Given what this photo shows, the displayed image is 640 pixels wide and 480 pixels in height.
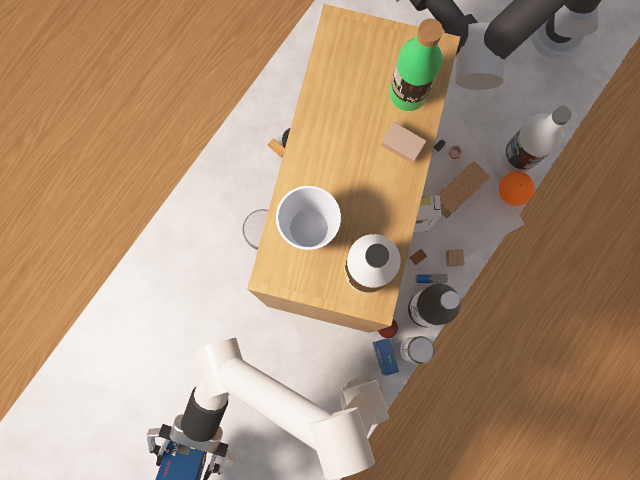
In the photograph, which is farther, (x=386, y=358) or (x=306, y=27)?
(x=306, y=27)

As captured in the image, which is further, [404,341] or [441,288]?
[404,341]

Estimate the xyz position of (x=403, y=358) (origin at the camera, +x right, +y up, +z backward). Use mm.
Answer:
(173, -245, -1575)

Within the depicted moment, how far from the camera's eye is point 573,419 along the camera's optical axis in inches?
85.97

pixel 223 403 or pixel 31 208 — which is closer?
pixel 223 403

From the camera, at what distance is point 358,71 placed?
46.30 inches

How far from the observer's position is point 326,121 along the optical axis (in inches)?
45.84

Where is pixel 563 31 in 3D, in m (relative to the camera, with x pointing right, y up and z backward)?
(0.496, 0.425, -1.554)

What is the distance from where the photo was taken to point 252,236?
5.187 feet

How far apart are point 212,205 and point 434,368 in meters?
0.92

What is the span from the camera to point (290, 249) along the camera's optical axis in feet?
3.73

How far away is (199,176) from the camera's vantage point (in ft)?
5.37

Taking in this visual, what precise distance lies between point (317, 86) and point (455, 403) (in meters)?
1.30

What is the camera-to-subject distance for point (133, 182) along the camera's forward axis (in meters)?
2.28

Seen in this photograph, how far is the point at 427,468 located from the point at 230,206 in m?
1.03

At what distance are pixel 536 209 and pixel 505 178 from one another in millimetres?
734

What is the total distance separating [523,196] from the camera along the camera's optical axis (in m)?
1.57
